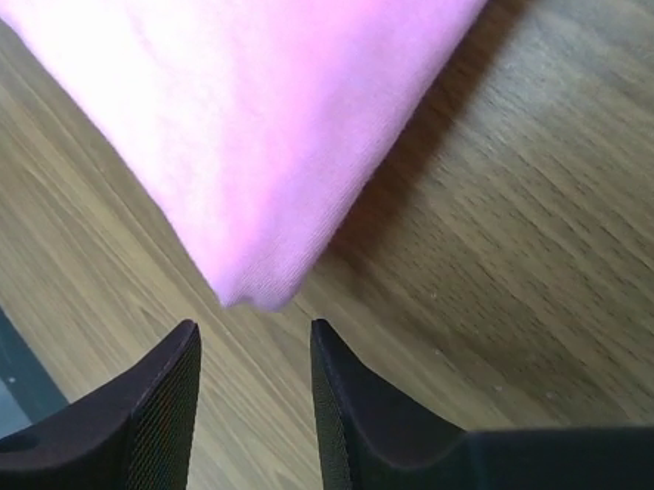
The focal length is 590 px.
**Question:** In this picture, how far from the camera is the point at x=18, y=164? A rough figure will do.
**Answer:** 11 in.

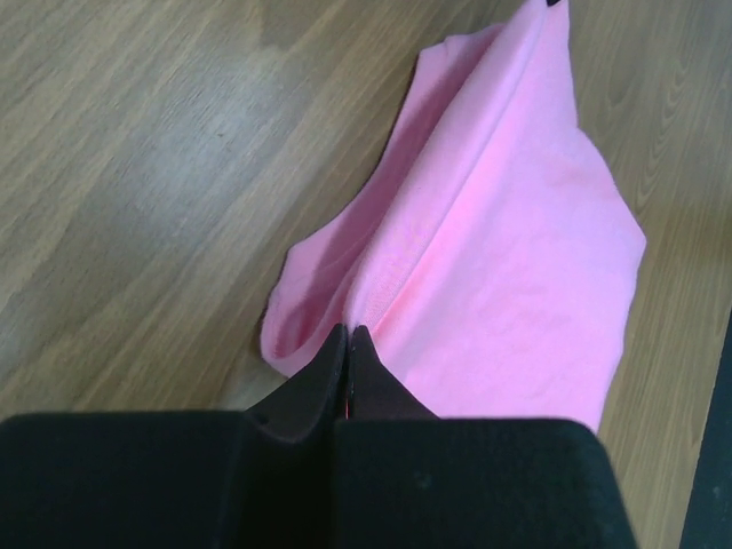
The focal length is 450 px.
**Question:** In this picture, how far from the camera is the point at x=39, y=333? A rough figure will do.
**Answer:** 6 in.

